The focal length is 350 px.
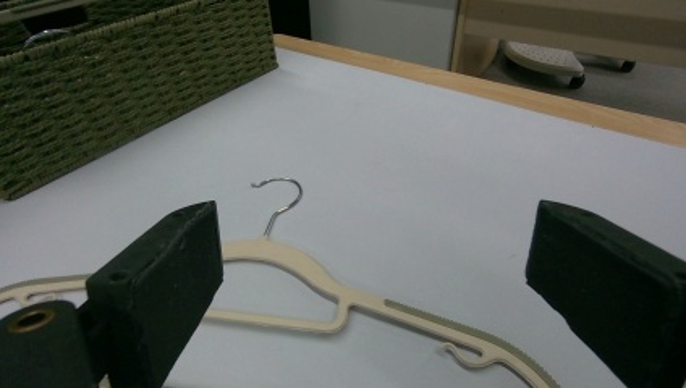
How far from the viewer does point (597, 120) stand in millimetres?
417

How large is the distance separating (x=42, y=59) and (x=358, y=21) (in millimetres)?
1473

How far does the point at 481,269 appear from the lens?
255mm

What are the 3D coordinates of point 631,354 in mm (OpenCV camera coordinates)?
(55, 31, 67)

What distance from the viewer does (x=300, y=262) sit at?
26.5 centimetres

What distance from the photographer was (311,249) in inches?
10.96

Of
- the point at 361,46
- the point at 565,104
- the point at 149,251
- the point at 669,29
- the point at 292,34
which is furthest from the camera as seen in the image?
the point at 361,46

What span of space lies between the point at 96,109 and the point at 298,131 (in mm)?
214

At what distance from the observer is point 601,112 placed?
0.428 m

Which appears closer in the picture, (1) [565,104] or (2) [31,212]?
(2) [31,212]

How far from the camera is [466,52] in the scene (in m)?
1.511

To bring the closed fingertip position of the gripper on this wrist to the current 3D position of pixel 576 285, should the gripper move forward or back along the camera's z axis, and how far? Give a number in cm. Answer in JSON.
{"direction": "back", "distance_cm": 3.3}

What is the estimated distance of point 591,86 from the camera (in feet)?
5.305

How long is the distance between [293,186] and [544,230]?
0.872 feet

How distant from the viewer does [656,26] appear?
3.444 feet

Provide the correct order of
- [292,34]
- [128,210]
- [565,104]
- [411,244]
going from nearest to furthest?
[411,244]
[128,210]
[565,104]
[292,34]

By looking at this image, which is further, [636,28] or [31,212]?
[636,28]

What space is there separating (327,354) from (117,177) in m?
0.292

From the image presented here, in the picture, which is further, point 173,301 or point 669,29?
point 669,29

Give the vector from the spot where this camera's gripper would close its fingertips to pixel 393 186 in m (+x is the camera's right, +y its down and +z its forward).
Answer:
(0.039, -0.013, 0.214)

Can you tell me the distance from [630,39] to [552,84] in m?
0.567

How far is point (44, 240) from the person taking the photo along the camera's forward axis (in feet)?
0.990

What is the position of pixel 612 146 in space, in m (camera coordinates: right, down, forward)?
(0.270, -0.047, 0.348)

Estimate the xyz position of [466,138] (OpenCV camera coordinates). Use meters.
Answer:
(0.133, -0.059, 0.376)

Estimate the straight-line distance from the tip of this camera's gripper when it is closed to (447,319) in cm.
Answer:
14.9

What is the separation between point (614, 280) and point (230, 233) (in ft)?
0.890

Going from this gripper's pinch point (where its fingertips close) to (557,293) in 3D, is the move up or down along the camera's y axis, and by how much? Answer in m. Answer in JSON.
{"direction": "down", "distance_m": 0.018}
